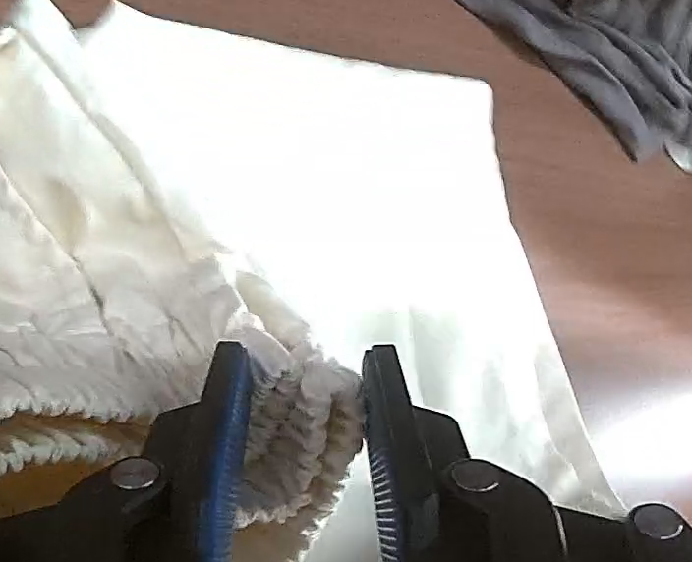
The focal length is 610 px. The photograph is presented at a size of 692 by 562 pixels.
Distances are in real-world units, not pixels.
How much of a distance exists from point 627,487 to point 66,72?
11.54 inches

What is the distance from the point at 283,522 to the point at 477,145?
0.212 m

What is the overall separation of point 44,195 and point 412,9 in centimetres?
24.4

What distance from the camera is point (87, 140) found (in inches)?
6.48

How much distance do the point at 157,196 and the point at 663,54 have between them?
13.50 inches

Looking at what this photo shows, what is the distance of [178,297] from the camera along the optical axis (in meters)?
0.160

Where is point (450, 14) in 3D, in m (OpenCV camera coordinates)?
(0.065, -0.159, 0.336)

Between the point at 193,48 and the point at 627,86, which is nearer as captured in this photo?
the point at 193,48

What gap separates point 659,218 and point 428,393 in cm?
23.0

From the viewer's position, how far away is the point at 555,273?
28.5cm

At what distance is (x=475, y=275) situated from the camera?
0.255m

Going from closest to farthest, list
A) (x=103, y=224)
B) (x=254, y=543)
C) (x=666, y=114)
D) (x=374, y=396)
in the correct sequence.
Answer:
(x=374, y=396) → (x=254, y=543) → (x=103, y=224) → (x=666, y=114)

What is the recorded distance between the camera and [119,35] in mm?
211

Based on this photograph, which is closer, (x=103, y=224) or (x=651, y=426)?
(x=103, y=224)

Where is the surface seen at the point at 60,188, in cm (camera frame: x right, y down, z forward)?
(-8.2, -2.5, 15.9)

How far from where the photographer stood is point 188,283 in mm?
161

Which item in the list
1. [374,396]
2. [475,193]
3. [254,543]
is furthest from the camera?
[475,193]

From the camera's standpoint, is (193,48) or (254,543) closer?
(254,543)

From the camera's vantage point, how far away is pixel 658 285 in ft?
1.066

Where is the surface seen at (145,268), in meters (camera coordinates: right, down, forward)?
(-0.055, -0.003, 0.162)

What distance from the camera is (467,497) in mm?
80

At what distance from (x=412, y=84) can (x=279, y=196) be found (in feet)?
0.338

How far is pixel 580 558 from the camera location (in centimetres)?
7.4
